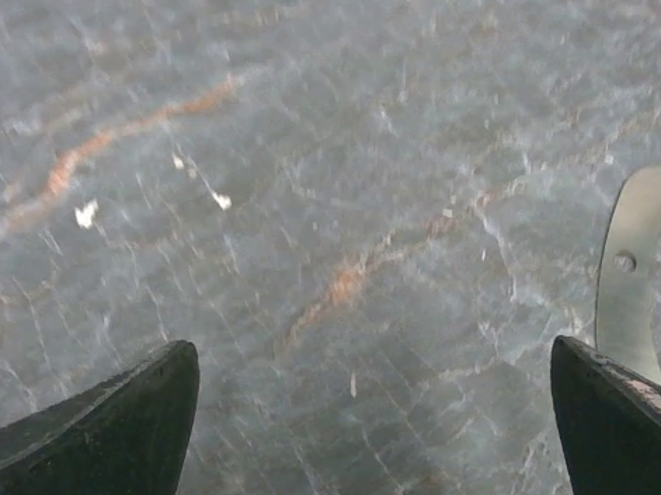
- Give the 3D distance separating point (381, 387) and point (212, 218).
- About 8.7 centimeters.
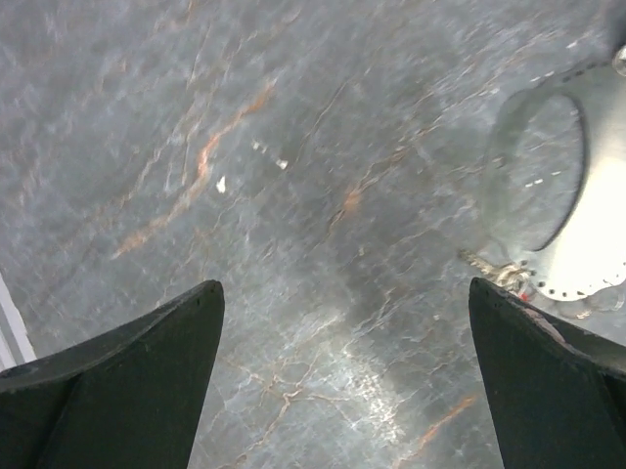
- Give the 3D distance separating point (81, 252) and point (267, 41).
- About 20.9 centimeters.
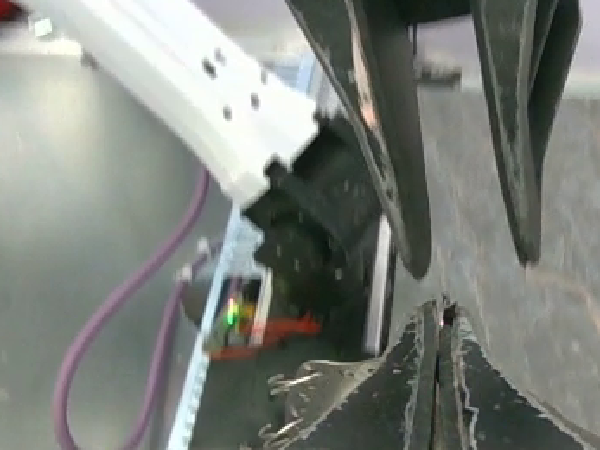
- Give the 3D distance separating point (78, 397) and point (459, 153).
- About 34.2 centimeters.
